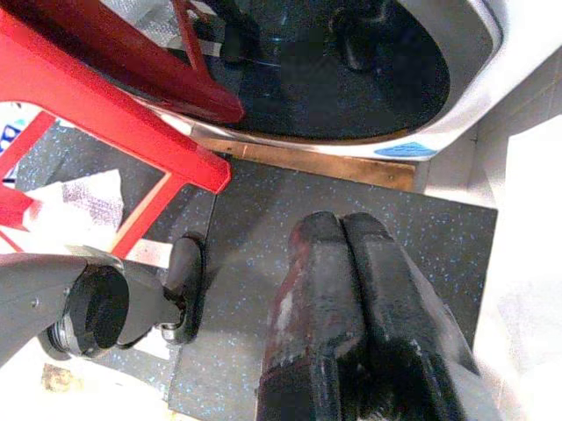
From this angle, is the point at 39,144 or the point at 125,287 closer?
the point at 125,287

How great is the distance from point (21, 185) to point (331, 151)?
0.67 meters

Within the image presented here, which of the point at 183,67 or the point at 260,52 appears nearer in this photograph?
the point at 183,67

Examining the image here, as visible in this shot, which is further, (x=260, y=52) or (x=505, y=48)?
(x=260, y=52)

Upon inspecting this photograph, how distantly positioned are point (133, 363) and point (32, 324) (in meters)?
0.48

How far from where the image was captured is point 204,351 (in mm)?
640

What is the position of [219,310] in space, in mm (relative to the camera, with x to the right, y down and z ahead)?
(-114, 186, 642)

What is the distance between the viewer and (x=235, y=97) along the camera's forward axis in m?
0.60

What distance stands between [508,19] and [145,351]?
0.71m

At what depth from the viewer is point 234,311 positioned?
637mm

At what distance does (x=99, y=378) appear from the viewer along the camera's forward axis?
26.98 inches

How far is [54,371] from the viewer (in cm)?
70.7

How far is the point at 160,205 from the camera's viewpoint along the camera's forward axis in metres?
0.55

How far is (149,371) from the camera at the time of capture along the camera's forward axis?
661 millimetres

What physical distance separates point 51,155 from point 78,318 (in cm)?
61.4

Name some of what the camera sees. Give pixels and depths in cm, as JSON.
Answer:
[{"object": "dark speckled floor mat", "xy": [262, 229], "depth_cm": 64.5}]

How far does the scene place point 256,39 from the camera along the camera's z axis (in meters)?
0.60

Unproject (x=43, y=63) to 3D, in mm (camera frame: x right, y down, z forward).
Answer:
(-214, -130, 316)
